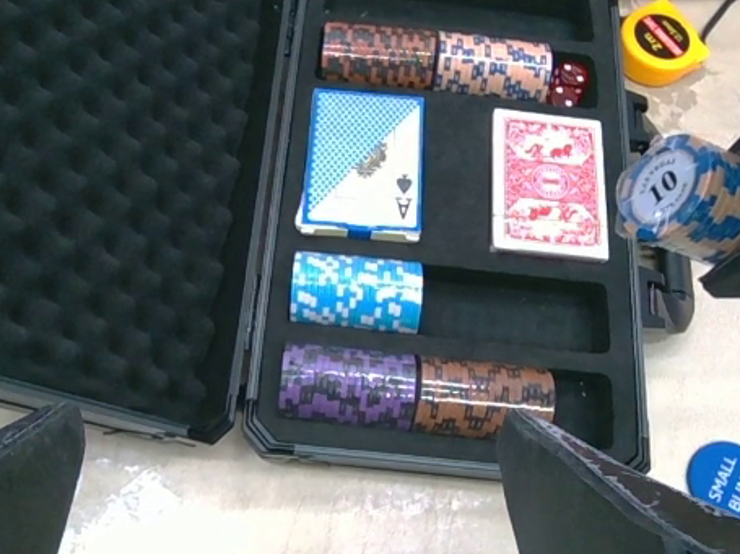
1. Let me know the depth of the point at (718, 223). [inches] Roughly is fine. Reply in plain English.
10 in or so.
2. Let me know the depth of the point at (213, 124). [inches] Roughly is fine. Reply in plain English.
16 in or so.
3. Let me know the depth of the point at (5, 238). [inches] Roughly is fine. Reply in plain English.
11 in or so.
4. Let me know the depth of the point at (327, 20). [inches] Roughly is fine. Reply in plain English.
18 in or so.
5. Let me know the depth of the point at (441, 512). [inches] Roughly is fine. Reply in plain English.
15 in or so.
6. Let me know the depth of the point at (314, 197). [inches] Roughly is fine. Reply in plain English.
15 in or so.
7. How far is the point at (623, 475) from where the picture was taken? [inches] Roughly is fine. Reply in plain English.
Somewhere near 4 in.
